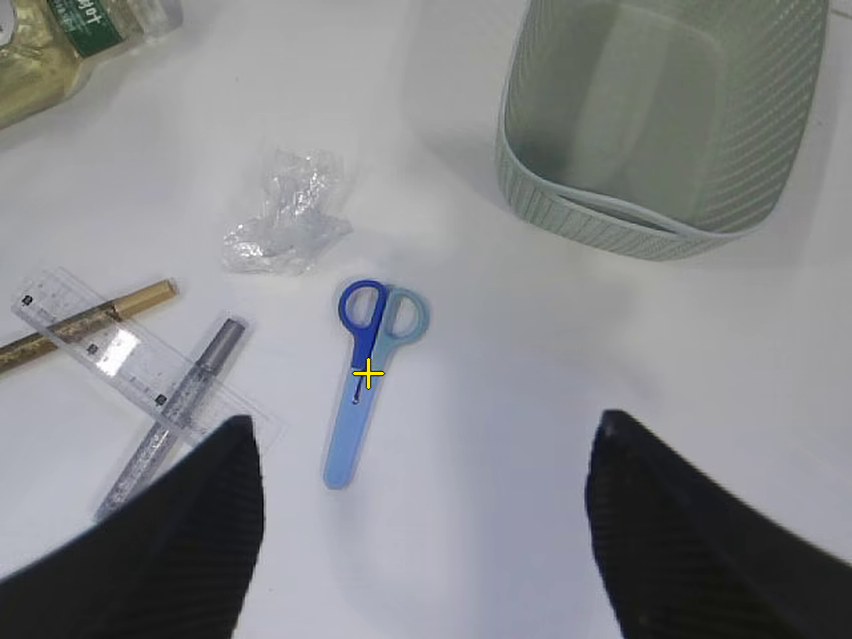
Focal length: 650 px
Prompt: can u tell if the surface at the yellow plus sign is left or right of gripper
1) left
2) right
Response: 1

